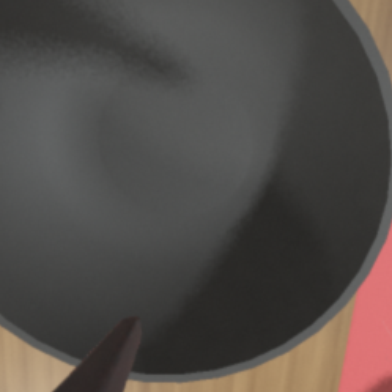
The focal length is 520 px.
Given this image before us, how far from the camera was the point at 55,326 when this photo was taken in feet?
0.550

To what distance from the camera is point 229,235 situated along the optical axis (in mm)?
183

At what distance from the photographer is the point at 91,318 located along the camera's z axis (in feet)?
0.571

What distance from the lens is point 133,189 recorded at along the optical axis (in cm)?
18.3

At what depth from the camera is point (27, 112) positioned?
0.562ft

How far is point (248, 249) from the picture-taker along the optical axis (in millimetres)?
179
